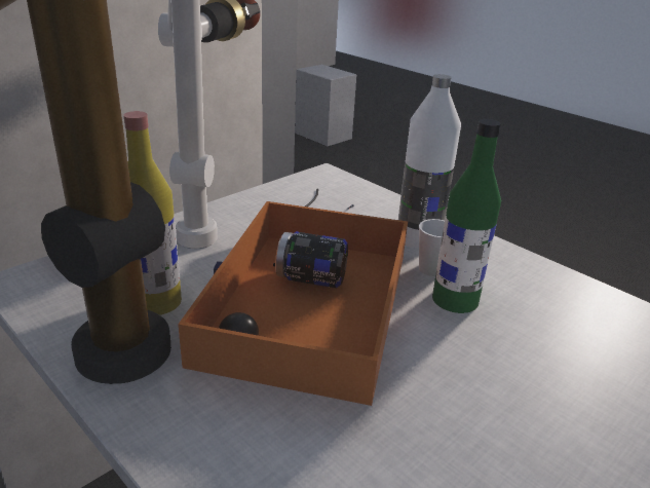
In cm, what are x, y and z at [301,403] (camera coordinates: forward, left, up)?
(75.6, 3.0, -20.3)

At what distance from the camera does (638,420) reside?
758 millimetres

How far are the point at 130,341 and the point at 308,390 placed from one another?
9.49 inches

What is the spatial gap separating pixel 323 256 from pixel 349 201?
362mm

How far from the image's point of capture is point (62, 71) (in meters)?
0.591

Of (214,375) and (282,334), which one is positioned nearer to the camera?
(214,375)

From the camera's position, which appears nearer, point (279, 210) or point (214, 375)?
point (214, 375)

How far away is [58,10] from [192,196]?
491mm

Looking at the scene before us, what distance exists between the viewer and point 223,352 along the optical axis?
770 mm

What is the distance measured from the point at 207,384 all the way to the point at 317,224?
0.400 metres

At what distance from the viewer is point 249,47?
1480 millimetres

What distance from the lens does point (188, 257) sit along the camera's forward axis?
1.046 metres

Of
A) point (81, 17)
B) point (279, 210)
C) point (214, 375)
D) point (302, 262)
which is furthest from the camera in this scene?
point (279, 210)

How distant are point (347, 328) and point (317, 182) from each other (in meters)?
0.538

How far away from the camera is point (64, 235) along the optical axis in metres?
0.677

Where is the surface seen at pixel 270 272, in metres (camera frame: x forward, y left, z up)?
(1.010, 0.093, -0.049)

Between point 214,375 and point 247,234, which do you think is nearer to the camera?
point 214,375

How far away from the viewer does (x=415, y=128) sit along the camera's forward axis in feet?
3.333

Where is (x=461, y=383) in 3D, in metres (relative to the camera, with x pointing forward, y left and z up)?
(0.801, -0.185, -0.189)

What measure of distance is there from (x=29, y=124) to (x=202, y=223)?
0.435m

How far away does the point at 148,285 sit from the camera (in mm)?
869

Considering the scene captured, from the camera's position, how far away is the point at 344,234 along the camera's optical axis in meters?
1.077

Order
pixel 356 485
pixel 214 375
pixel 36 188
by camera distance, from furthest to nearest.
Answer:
1. pixel 36 188
2. pixel 214 375
3. pixel 356 485
